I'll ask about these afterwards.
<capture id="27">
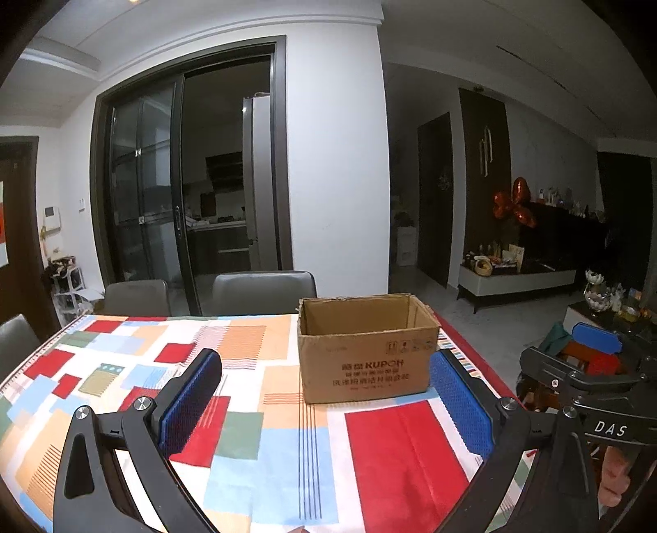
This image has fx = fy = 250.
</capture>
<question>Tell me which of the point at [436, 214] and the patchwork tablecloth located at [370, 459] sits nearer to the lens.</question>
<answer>patchwork tablecloth located at [370, 459]</answer>
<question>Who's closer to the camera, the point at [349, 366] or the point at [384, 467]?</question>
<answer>point at [384, 467]</answer>
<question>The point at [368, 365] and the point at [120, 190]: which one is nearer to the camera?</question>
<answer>point at [368, 365]</answer>
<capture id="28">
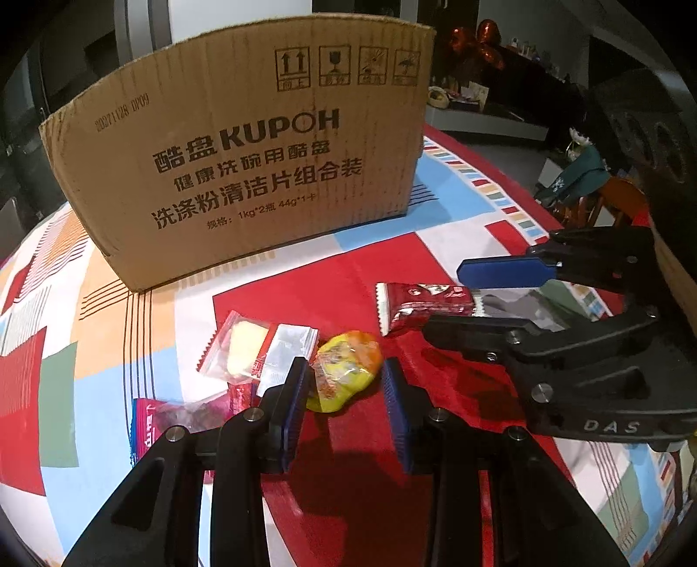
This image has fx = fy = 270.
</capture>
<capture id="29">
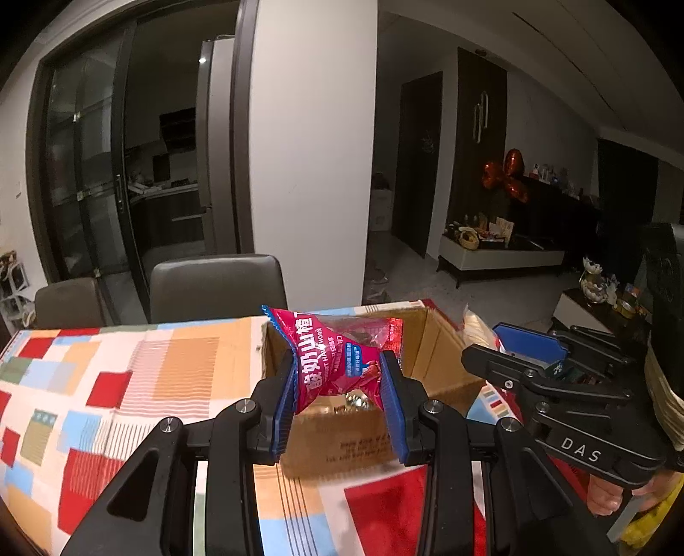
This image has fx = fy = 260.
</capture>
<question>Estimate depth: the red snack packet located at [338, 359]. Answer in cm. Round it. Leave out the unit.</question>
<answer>12</answer>
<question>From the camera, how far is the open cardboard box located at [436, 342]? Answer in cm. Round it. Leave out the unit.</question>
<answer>35</answer>
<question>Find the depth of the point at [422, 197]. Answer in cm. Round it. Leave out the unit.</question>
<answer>265</answer>
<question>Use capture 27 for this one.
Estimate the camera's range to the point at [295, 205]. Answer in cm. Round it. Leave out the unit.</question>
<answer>139</answer>
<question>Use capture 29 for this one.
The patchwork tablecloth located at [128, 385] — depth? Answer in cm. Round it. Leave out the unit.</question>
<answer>35</answer>
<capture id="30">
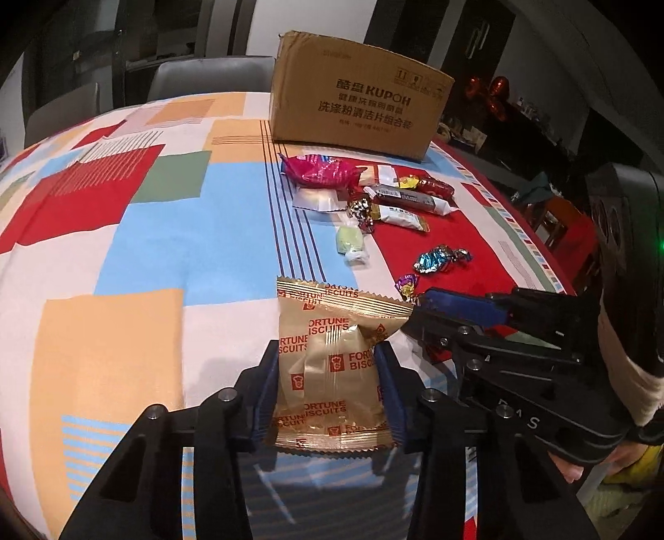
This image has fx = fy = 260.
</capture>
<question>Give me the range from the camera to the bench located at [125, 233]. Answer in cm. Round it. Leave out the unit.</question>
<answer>15</answer>
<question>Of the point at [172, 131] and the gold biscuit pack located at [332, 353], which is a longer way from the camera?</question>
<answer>point at [172, 131]</answer>
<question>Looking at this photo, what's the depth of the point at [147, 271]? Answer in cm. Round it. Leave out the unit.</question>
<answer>14</answer>
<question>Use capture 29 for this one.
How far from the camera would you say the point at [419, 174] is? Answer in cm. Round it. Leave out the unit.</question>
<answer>264</answer>
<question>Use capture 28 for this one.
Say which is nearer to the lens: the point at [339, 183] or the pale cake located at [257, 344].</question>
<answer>pale cake located at [257, 344]</answer>
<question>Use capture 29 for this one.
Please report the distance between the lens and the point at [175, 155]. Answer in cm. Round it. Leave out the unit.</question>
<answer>265</answer>
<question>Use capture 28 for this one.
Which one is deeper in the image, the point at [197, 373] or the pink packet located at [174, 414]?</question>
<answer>point at [197, 373]</answer>
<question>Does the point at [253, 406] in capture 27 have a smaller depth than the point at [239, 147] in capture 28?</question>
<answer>No.</answer>
